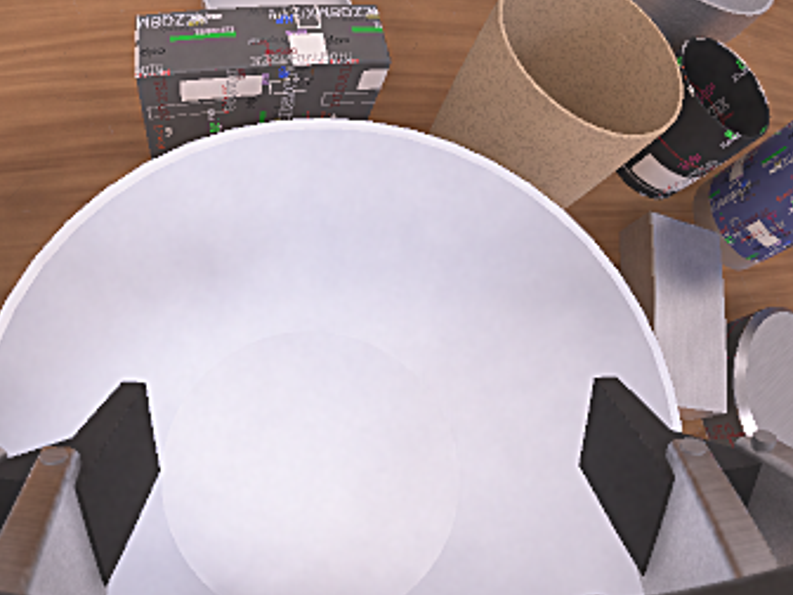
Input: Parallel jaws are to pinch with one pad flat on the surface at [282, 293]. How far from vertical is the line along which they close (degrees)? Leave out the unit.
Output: 57
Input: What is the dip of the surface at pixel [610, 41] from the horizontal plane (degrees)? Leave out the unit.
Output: 89
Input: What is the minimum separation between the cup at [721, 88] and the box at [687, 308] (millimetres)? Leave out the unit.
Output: 25
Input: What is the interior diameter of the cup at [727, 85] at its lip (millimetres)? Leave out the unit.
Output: 55
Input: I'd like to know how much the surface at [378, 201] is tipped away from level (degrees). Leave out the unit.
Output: 68
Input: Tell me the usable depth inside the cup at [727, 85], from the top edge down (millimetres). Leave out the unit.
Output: 66
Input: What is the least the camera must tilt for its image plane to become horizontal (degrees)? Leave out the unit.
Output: 22
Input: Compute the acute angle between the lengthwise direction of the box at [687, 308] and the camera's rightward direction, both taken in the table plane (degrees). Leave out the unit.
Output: 83
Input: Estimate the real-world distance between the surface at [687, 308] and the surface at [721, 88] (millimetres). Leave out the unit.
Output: 121
